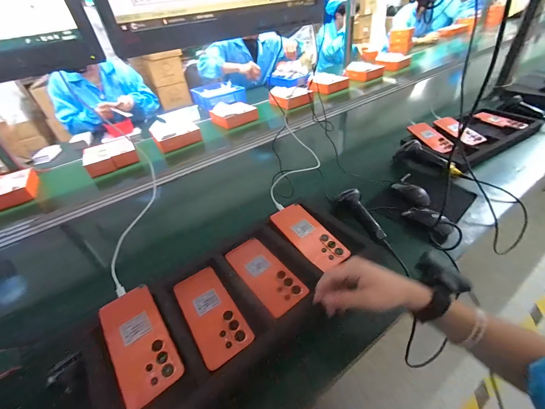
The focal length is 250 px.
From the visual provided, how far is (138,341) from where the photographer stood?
378 mm

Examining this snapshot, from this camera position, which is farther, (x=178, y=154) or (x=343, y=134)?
(x=343, y=134)

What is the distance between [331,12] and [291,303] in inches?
98.93

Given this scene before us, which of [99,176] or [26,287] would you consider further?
[26,287]

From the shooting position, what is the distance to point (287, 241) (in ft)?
1.679

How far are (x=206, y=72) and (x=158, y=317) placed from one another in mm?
1613

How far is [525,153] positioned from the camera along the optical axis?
1037 millimetres

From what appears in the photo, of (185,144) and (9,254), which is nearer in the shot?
(185,144)

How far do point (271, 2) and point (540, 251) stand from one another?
171.9 cm

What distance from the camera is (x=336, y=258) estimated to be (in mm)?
476

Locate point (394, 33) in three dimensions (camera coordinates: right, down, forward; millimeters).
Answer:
(1071, -1496, 2201)

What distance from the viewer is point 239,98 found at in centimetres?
147.4

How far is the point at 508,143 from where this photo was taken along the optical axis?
1050 mm

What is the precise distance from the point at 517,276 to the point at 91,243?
219.7 cm

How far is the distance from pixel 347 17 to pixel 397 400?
205.3 cm

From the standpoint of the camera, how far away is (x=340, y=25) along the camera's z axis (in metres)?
2.117

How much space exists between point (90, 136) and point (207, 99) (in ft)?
2.027

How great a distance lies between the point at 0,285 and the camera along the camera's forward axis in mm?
1404

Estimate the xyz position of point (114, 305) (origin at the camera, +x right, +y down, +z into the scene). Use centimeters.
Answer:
(-26.2, 16.7, 41.6)

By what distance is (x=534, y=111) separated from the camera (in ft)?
3.143

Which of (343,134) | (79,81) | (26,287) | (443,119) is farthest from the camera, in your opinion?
(343,134)

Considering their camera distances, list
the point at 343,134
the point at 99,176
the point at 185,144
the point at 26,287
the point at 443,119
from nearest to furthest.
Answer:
the point at 443,119 → the point at 99,176 → the point at 185,144 → the point at 26,287 → the point at 343,134

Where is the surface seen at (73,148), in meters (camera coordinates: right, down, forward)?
(-0.984, -0.276, 1.244)
